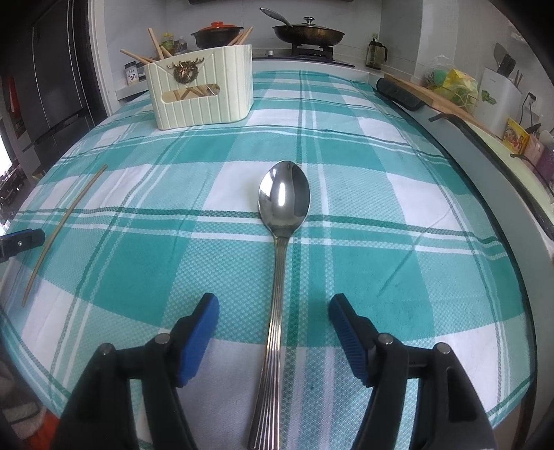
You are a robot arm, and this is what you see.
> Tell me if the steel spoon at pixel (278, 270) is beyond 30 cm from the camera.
no
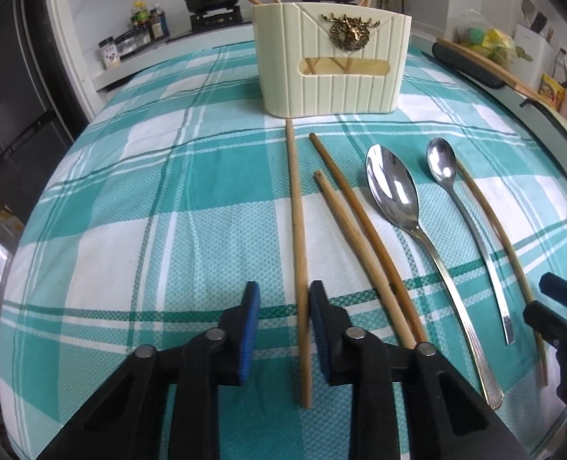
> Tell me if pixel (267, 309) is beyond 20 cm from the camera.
no
